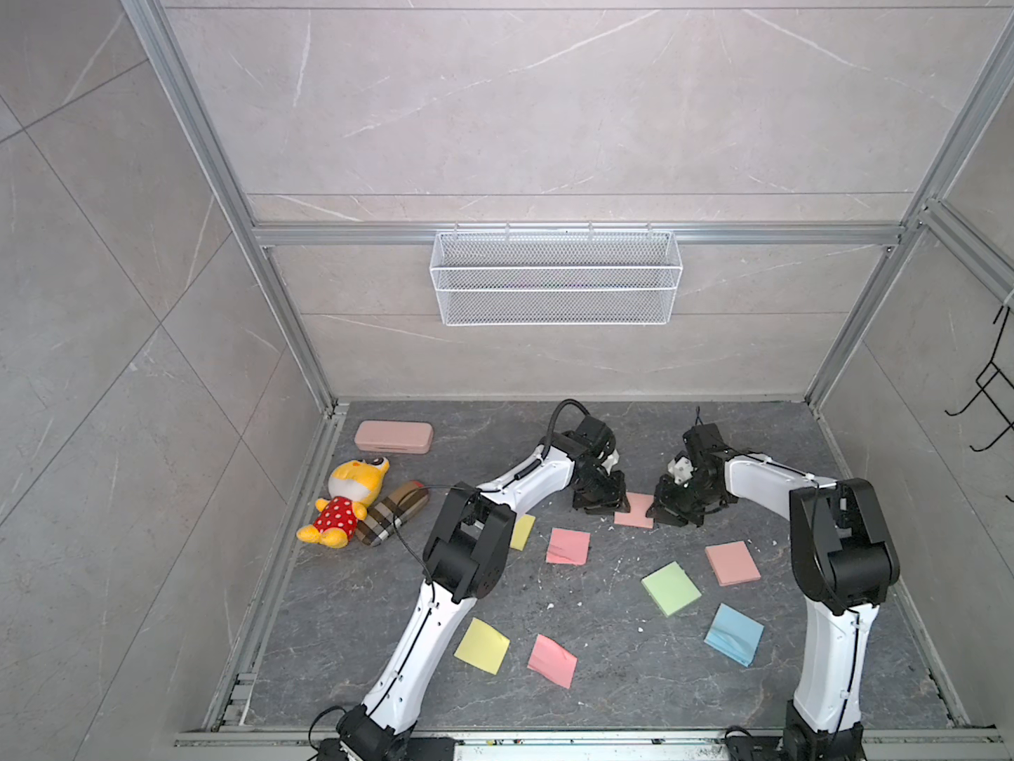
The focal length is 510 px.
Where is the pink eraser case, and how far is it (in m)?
(412, 437), 1.126 m
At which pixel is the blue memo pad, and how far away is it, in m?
(738, 636), 0.867 m
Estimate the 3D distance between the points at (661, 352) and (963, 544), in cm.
65.4
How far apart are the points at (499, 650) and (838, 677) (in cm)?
50.1
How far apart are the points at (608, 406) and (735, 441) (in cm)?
30.2
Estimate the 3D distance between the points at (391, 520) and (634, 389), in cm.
64.4
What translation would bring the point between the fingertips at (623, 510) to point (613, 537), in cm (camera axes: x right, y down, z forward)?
-2.2, 5.0, -1.9
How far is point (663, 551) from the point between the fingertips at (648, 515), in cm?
7.8
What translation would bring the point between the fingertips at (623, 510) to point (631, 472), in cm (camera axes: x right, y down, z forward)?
2.7, -7.3, 7.2
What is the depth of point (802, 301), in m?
1.07
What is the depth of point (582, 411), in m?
0.97
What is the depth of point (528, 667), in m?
0.82
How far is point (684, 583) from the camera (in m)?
0.93
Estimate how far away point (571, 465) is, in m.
0.78
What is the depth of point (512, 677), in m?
0.84
